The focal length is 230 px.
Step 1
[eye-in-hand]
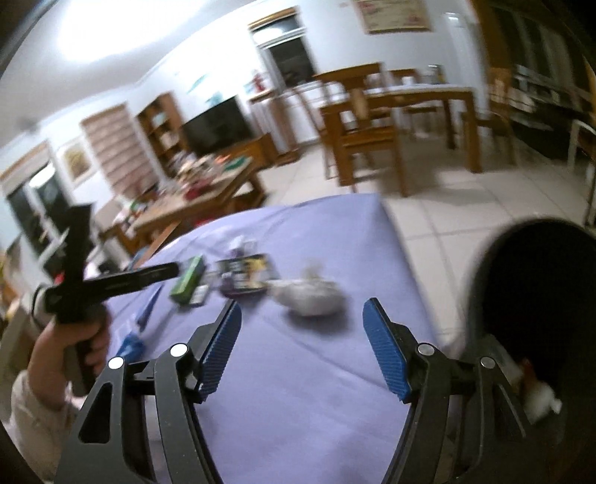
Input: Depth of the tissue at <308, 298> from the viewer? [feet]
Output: 0.7 feet
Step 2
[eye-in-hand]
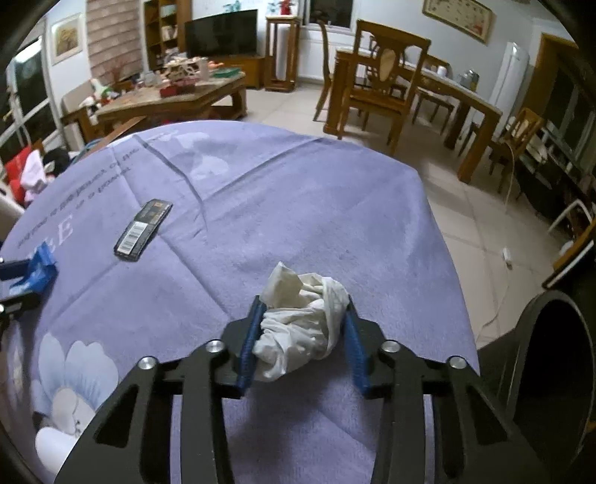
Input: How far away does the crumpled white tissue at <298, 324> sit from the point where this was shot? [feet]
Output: 0.3 feet
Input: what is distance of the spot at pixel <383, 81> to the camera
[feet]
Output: 3.4 feet
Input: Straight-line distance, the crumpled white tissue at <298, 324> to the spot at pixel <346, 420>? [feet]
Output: 0.2 feet
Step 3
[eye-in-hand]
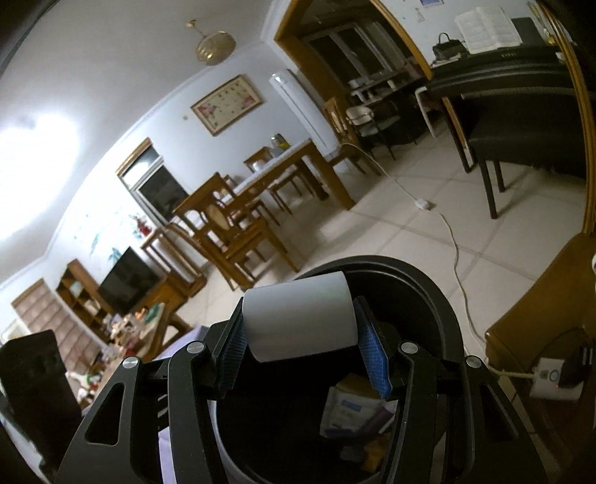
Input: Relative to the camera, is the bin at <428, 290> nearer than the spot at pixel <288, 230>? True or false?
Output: True
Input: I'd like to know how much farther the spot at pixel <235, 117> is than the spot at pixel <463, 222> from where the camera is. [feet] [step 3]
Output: 6.2 feet
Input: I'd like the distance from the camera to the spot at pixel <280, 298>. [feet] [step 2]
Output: 0.3 feet
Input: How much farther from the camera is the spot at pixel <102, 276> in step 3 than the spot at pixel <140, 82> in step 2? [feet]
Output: 4.9 feet
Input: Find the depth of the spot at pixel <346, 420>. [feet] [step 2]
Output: 0.3 feet
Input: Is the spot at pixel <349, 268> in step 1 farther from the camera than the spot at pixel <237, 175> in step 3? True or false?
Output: False
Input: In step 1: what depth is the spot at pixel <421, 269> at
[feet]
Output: 3.5 feet
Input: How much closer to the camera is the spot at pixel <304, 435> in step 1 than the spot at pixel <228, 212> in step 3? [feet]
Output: 4.8 feet
